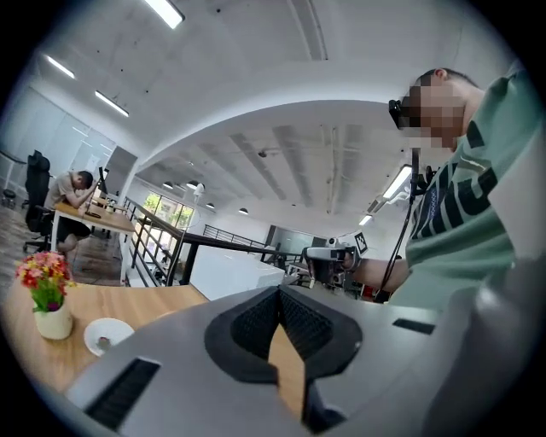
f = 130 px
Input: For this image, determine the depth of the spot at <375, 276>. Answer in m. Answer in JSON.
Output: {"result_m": 0.268}
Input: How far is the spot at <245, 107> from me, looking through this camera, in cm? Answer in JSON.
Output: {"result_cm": 100.1}
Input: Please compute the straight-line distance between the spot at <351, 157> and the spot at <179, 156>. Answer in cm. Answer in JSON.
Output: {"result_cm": 618.4}
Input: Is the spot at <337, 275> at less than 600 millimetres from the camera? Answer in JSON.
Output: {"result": true}
